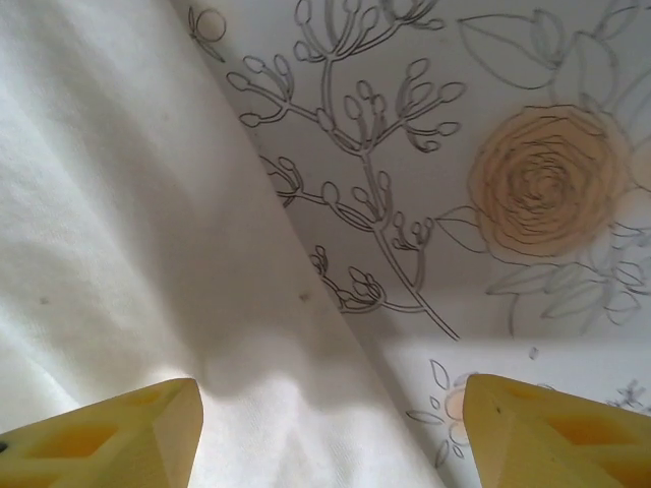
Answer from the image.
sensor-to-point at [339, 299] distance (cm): 10.6
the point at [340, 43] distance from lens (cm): 9.1
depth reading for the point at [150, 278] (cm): 10.2
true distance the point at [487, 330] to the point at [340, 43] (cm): 8.3
